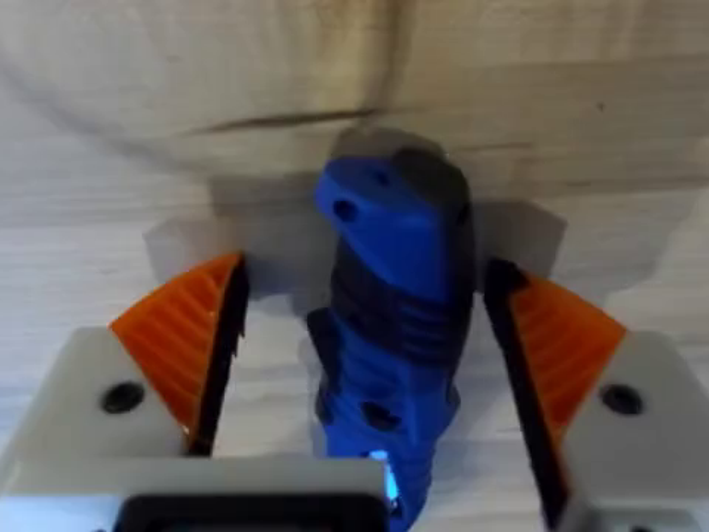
Q: Find the distance between the screwdriver at [392, 297] and the camera.
A: 15.7 cm
Q: Pixel [675, 147] is how far from the camera?
A: 16.8 cm
Q: which is deeper pixel [144, 179] or pixel [259, 22]
A: pixel [144, 179]
Q: Say the depth of pixel [634, 135].
A: 16.4 cm
